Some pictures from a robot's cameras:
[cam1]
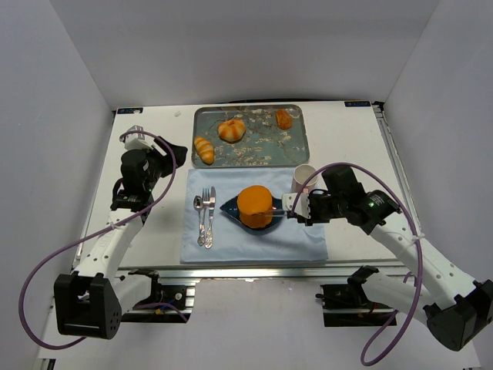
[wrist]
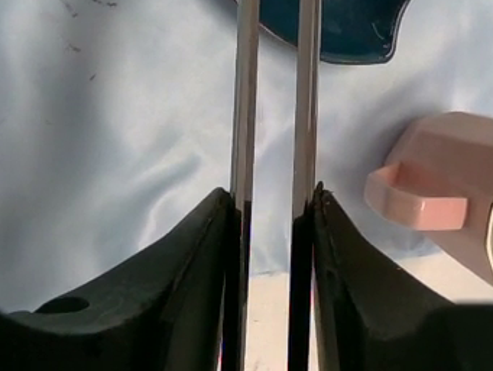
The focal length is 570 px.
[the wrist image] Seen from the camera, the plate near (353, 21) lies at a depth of 28.0 cm.
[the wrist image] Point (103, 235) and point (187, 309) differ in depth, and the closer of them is point (187, 309).
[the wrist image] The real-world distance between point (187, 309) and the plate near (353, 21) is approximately 22.6 cm.
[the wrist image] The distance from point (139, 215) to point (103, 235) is 2.0 cm.
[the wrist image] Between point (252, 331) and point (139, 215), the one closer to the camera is point (139, 215).
